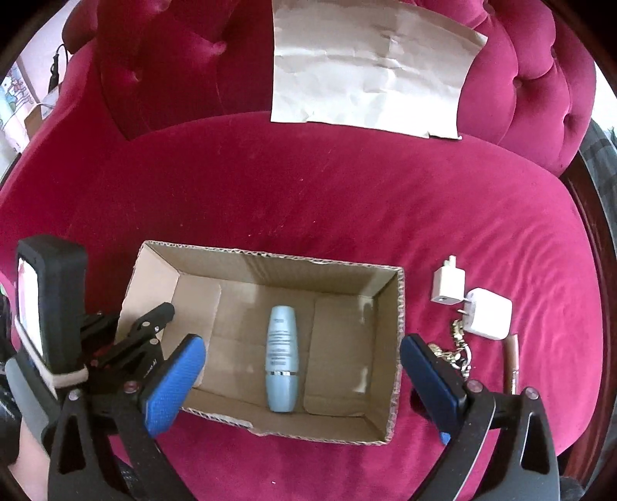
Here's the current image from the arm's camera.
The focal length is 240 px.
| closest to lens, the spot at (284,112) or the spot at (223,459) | the spot at (223,459) |
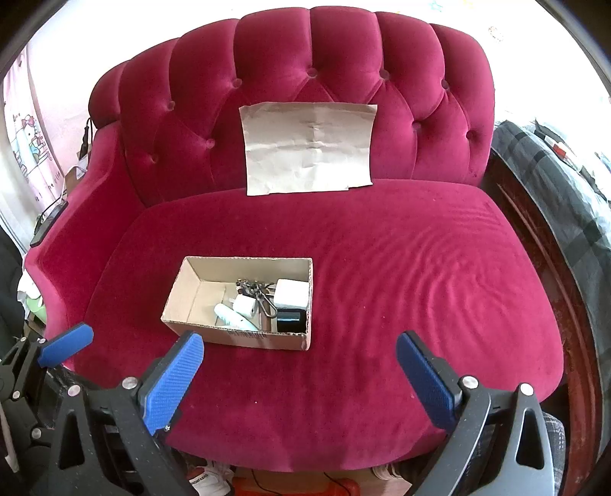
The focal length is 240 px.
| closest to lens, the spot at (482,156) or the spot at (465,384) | the spot at (465,384) |
